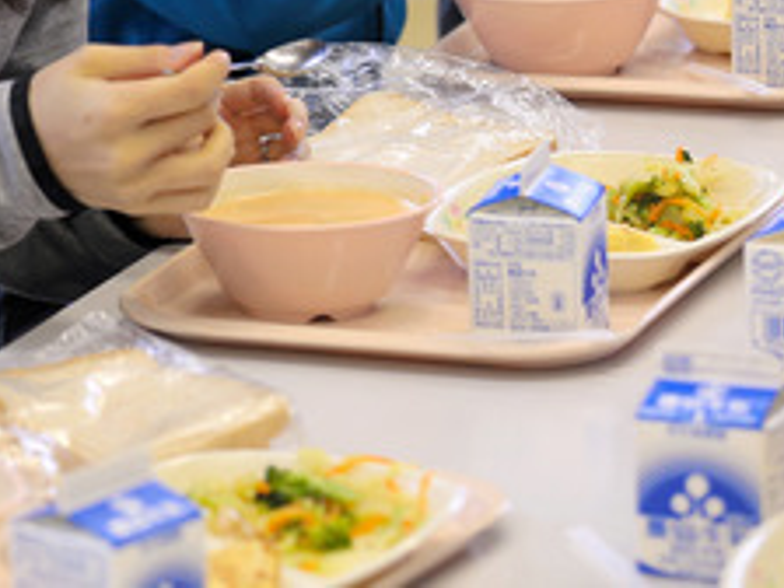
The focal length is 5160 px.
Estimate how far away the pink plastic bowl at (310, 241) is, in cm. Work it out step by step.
Edge pixels: (184, 223), (422, 236)
Real size ~ 12.3 cm
Size in pixels = sqrt((422 - 184)**2 + (236 - 223)**2) = 238 px
Depth = focal length * real size / size in pixels = 5160 * 12.3 / 238 = 266.7 cm
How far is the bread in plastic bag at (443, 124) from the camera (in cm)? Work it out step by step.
Edge pixels: (248, 65), (584, 143)
Real size ~ 19.8 cm
Size in pixels = sqrt((584 - 248)**2 + (143 - 65)**2) = 345 px
Depth = focal length * real size / size in pixels = 5160 * 19.8 / 345 = 296.1 cm
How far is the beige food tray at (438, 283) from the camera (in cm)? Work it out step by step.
Edge pixels: (126, 291), (738, 254)
Real size ~ 31.8 cm
Size in pixels = sqrt((738 - 126)**2 + (291 - 254)**2) = 613 px
Depth = focal length * real size / size in pixels = 5160 * 31.8 / 613 = 267.7 cm
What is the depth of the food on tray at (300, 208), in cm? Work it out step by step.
Edge pixels: (208, 212), (415, 204)
Real size ~ 11.0 cm
Size in pixels = sqrt((415 - 208)**2 + (212 - 204)**2) = 207 px
Depth = focal length * real size / size in pixels = 5160 * 11.0 / 207 = 274.2 cm
